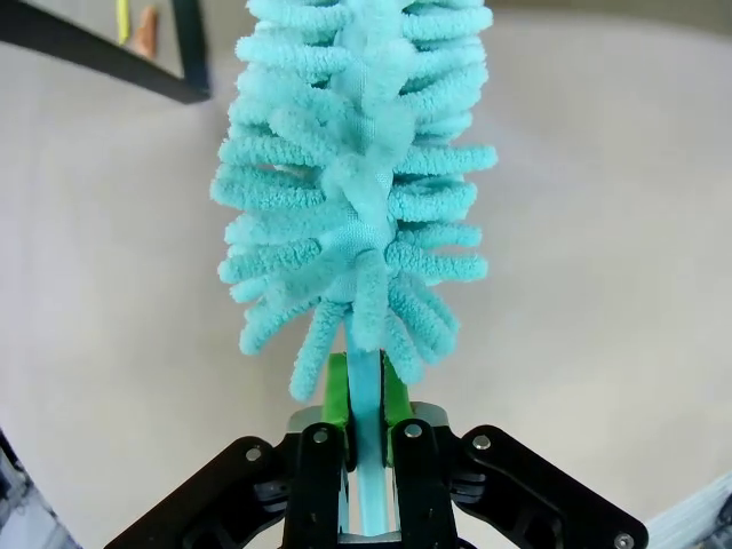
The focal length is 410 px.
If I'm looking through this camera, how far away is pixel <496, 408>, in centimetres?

22.1

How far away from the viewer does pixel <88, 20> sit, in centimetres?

14.1

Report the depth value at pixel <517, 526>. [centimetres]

8.7

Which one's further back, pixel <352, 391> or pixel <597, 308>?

pixel <597, 308>

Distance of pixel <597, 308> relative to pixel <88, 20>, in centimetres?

31.1

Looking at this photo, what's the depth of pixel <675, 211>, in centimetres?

19.8

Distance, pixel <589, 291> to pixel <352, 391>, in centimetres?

15.5

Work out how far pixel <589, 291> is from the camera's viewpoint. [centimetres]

20.6

